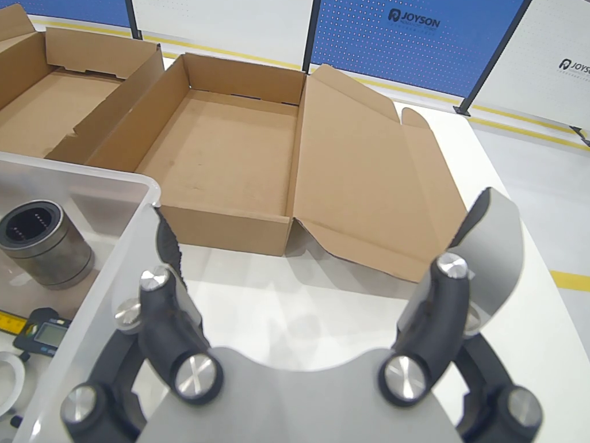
Prompt: how long is the dark steel cylindrical bearing seen at (42,236) actually, not in the image
A. 8.3 centimeters B. 17.0 centimeters
Response: A

Prompt: How broad is the dark steel cylindrical bearing seen at (42,236)?
A. 7.8 centimeters B. 3.2 centimeters C. 2.0 centimeters D. 5.0 centimeters
Response: D

